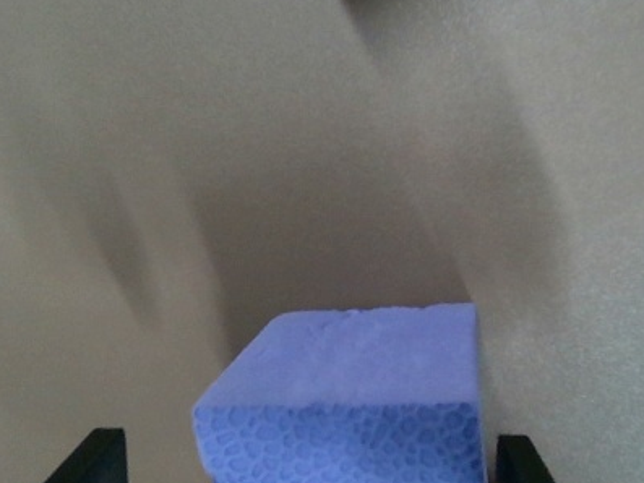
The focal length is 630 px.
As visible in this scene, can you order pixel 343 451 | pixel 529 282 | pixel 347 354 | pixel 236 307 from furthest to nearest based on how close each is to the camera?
pixel 236 307 > pixel 529 282 > pixel 347 354 > pixel 343 451

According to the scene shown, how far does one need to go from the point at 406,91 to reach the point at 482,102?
20mm

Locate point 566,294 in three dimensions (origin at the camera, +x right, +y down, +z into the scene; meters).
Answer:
(0.067, 0.014, 0.169)

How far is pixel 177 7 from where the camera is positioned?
0.174m

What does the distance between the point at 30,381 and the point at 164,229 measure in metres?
0.077

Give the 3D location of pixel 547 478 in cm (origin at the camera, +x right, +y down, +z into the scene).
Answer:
(4.6, 4.9, 12.7)

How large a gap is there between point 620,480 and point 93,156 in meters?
0.182

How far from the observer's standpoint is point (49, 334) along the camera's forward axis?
0.212 meters

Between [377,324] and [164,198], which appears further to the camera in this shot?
[164,198]

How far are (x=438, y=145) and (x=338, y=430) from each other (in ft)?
0.264

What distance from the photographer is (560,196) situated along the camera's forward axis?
163 millimetres

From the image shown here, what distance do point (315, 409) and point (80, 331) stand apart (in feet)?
0.368

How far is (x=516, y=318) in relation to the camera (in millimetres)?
174

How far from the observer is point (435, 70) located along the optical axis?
16.2 cm

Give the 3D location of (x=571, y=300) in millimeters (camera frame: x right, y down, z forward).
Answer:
(68, 16, 169)

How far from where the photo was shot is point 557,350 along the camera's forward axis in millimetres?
173

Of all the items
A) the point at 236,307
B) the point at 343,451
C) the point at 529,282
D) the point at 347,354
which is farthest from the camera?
the point at 236,307

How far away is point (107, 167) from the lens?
19.2cm

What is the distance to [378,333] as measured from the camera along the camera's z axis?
16.0 centimetres

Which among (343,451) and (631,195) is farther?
(631,195)

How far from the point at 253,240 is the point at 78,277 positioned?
0.061m

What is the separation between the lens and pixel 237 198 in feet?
0.604

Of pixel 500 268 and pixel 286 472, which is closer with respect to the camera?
pixel 286 472
